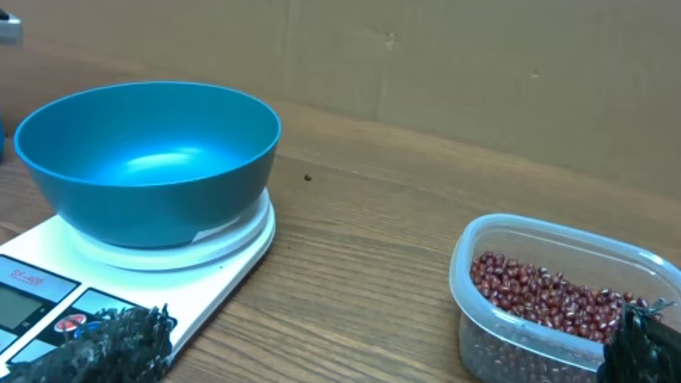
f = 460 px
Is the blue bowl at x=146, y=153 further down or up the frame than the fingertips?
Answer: up
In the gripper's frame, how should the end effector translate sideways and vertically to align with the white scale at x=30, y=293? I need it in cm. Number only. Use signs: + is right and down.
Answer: (-22.6, 11.7)
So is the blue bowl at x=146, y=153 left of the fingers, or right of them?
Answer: left
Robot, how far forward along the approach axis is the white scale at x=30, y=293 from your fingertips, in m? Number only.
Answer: 0.148
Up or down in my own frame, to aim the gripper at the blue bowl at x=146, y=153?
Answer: down
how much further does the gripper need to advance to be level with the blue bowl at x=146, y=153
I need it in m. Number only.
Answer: 0.283
